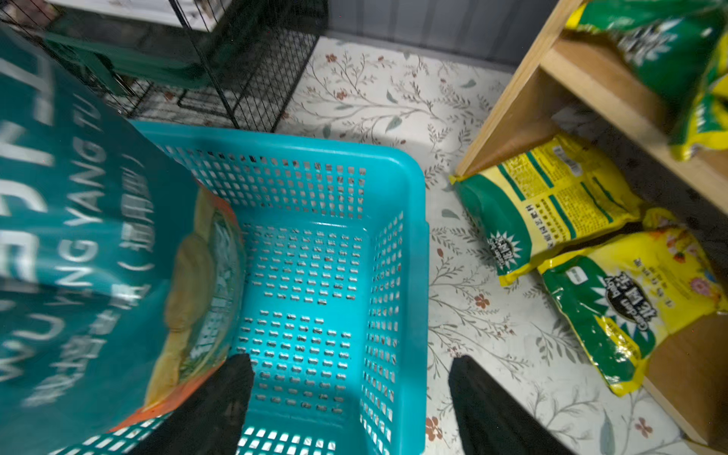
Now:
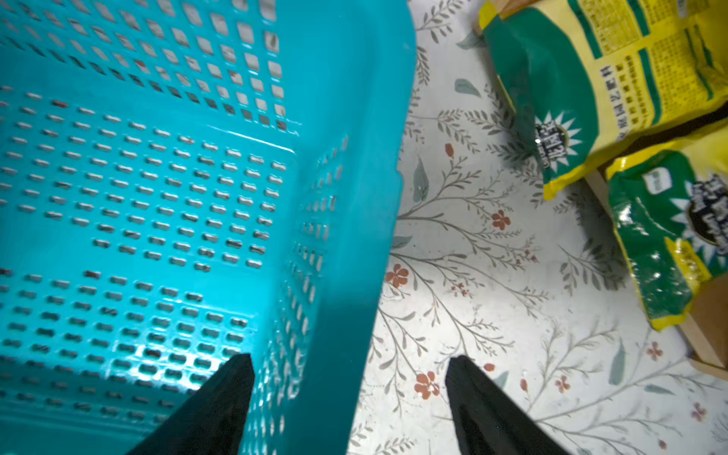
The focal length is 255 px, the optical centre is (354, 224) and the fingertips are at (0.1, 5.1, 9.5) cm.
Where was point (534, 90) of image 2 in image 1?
[486, 218]
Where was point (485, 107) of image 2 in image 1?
[464, 226]
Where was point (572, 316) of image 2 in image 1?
[552, 383]
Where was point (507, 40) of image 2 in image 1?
[467, 191]
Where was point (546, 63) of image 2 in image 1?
[491, 203]
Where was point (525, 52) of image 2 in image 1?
[478, 197]
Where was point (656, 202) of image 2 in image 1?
[580, 290]
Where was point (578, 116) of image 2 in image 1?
[515, 233]
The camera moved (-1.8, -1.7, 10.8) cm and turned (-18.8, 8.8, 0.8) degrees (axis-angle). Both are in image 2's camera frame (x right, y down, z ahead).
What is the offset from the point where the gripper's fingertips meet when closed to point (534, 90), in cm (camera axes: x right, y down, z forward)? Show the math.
Same point in image 1: (486, 218)
Lens distortion: small
Corrected for the turn = (486, 218) rotated by (18.8, -8.8, -0.8) degrees = (445, 132)
Shift in x = 445 - 534 = -89 px
Pixels from centre = 445 - 354 = 91 px
Depth = (focal length * move right - pixels from centre * move ahead) / shift = (255 * (-1.8) - 91 * 10.8) / (-89) = (-459 - 982.8) / (-89) = -1441.8 / (-89) = 16.2 cm
Right of the camera ≈ 11.5 cm
Down from the camera ≈ -8.0 cm
Offset = (right, down, depth) - fingertips = (11.5, -8.0, 16.2) - (0.1, 5.1, 9.5) = (11.4, -13.1, 6.7) cm
Would closing now pinch that exact spot? no
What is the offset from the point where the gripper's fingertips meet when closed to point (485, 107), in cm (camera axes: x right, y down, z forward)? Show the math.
Same point in image 1: (464, 226)
Lens distortion: small
Corrected for the turn = (464, 226) rotated by (18.8, -8.8, -0.8) degrees = (424, 140)
Shift in x = 424 - 485 = -61 px
Pixels from centre = 424 - 354 = 70 px
Depth = (focal length * move right - pixels from centre * move ahead) / shift = (255 * (-1.8) - 70 * 10.8) / (-61) = (-459 - 756) / (-61) = -1215 / (-61) = 19.9 cm
Right of the camera ≈ 10.2 cm
Down from the camera ≈ -8.5 cm
Offset = (right, down, depth) - fingertips = (10.2, -8.5, 19.9) - (0.1, 5.1, 9.5) = (10.1, -13.6, 10.4) cm
Would closing now pinch that exact spot? no
